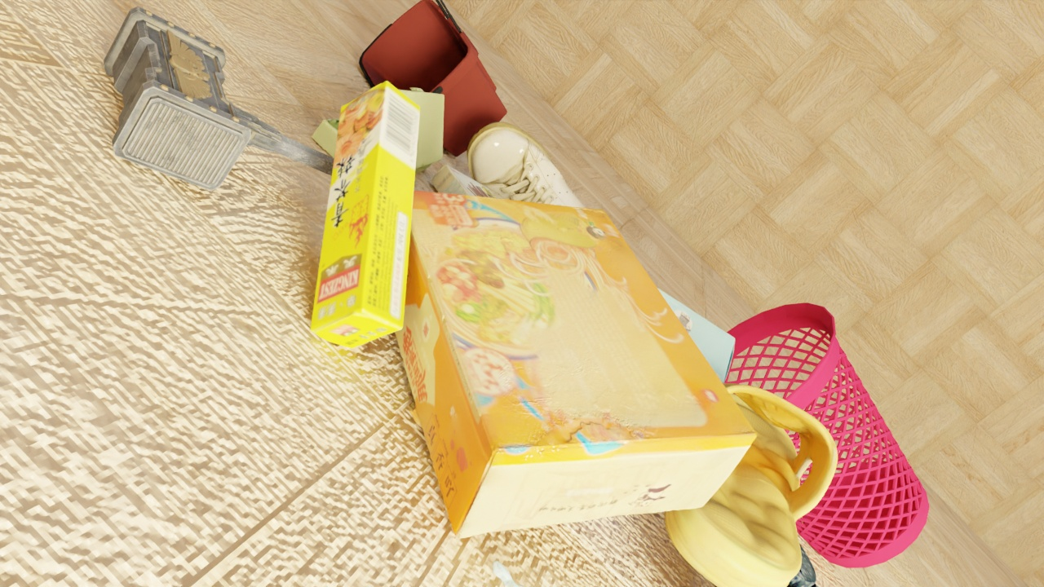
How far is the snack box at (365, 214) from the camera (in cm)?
40.7
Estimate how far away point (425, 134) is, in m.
0.631
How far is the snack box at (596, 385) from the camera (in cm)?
41.8
